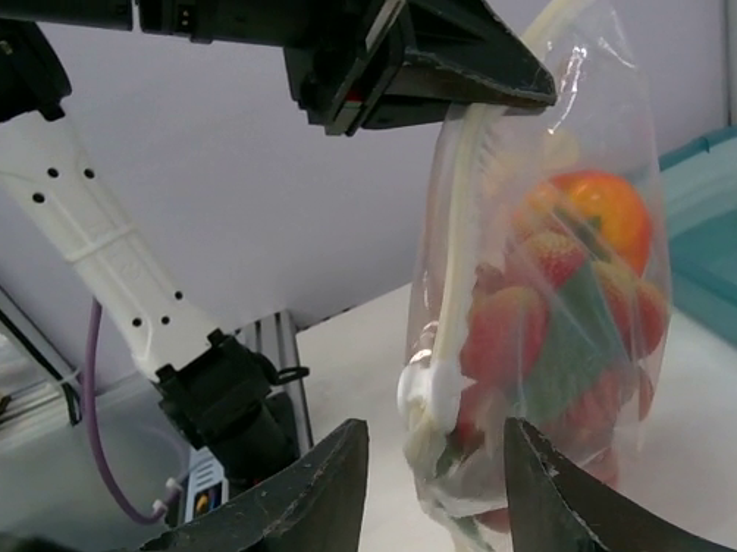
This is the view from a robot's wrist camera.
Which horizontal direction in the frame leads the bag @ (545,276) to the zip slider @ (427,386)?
Left

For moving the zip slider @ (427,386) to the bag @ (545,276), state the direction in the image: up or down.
Up

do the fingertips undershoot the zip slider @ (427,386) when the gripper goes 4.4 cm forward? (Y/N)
N

